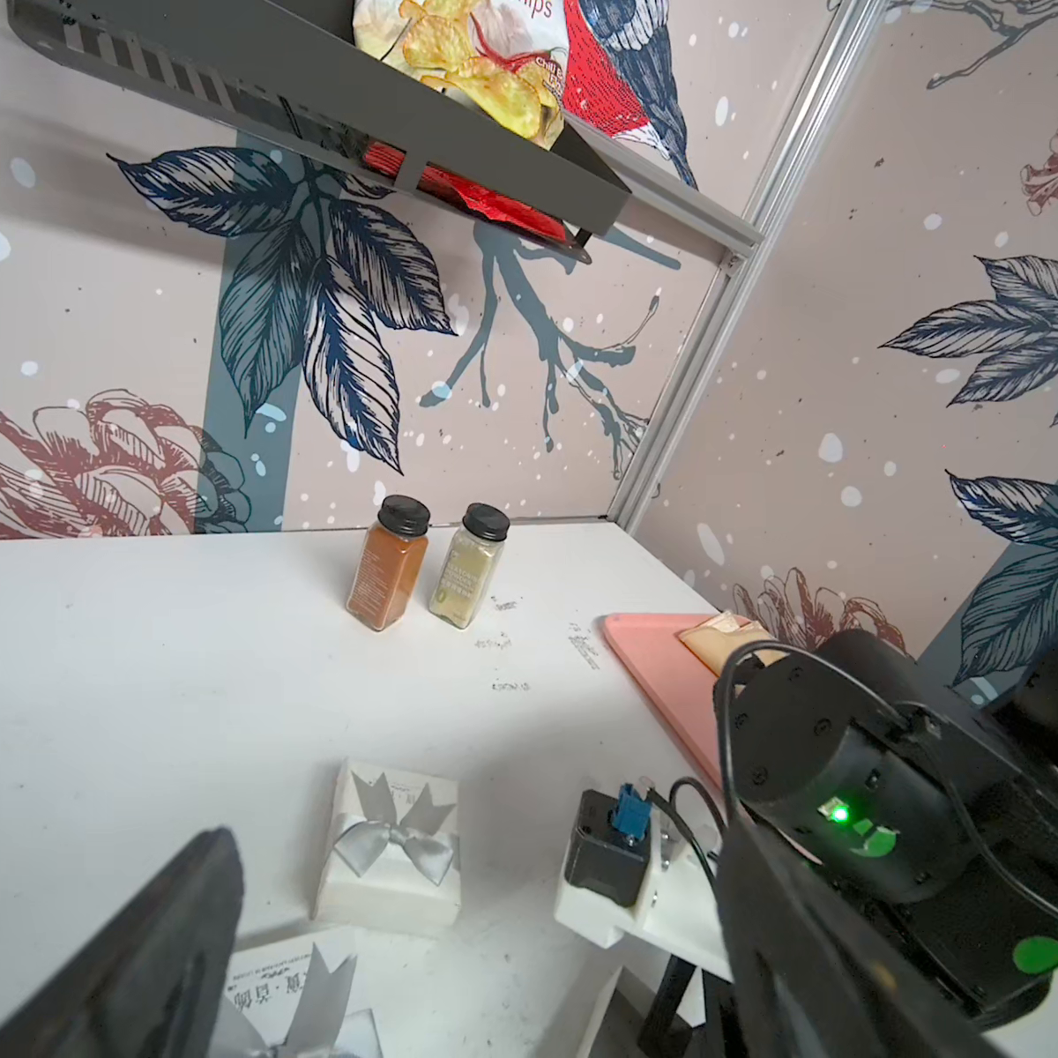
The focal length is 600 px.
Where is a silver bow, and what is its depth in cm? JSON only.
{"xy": [413, 831], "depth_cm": 33.0}
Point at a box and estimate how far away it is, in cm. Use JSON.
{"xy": [389, 887], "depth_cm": 30.5}
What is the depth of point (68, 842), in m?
0.305
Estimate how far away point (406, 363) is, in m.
0.641
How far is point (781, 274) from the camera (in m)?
0.796
